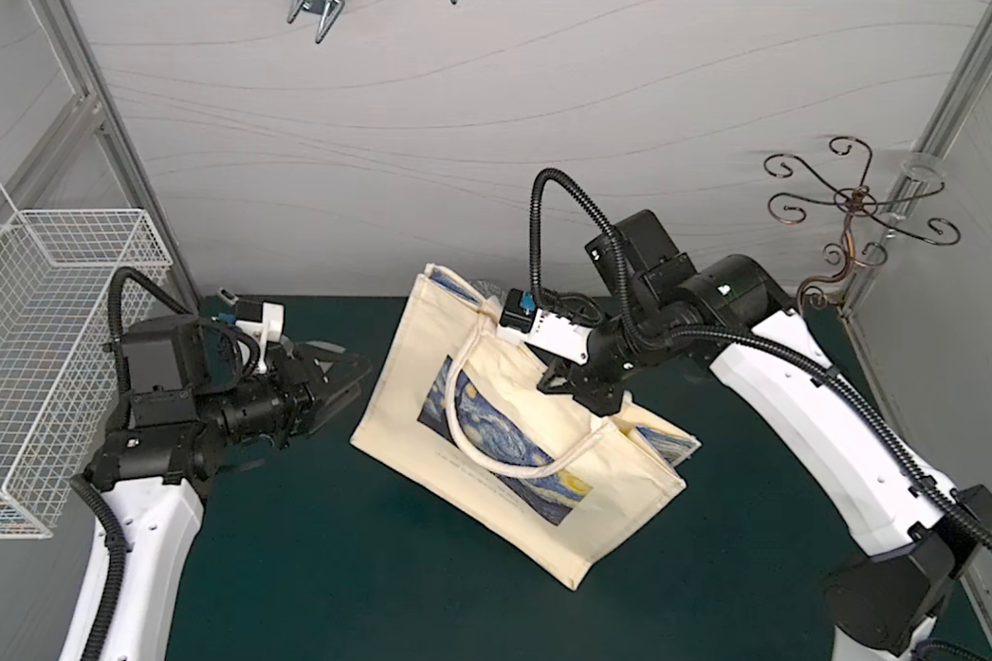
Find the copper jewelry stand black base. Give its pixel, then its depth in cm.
(861, 199), 91.0 cm
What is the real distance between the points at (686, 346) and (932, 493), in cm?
19.3
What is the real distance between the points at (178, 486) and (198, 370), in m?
0.124
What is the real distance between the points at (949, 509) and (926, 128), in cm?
77.8
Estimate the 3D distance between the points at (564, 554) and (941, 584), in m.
0.510
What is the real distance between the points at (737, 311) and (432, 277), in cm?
35.9
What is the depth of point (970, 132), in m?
0.979
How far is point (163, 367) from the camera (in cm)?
57.2
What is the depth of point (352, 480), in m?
0.940
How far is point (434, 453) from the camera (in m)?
0.924
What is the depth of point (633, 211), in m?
0.592
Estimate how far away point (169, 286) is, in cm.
119.8
